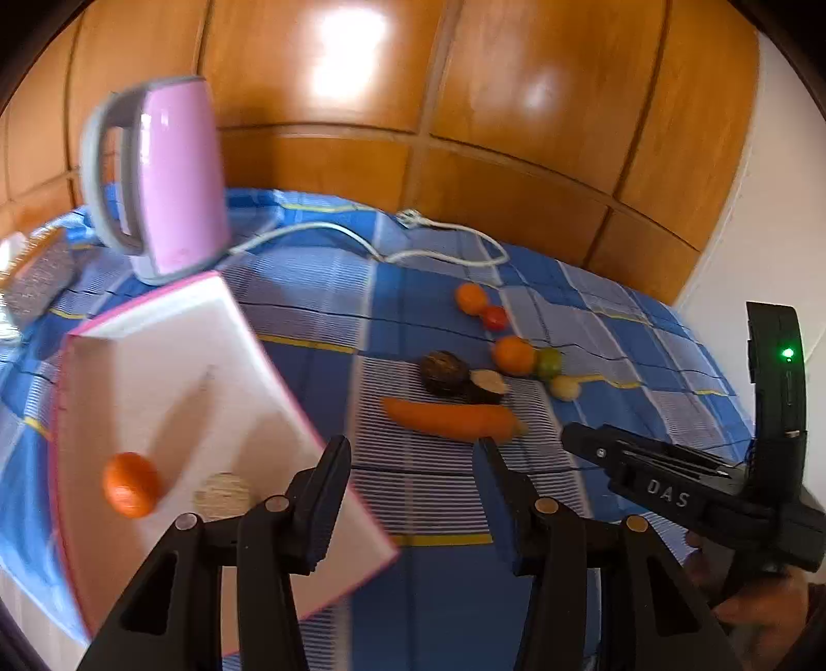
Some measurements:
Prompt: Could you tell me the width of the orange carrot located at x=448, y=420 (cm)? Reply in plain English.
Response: A gripper closing on the orange carrot located at x=448, y=420 needs an opening of about 2.4 cm.

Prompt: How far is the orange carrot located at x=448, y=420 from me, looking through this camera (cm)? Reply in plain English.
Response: The z-distance from the camera to the orange carrot located at x=448, y=420 is 21.3 cm.

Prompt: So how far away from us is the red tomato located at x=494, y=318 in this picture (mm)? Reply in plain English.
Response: The red tomato located at x=494, y=318 sits 330 mm from the camera.

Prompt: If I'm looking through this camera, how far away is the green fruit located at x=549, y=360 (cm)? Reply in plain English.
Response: In camera coordinates, the green fruit located at x=549, y=360 has a depth of 28.7 cm.

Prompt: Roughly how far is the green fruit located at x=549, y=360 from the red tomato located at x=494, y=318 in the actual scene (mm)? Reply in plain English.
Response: The green fruit located at x=549, y=360 and the red tomato located at x=494, y=318 sit about 76 mm from each other.

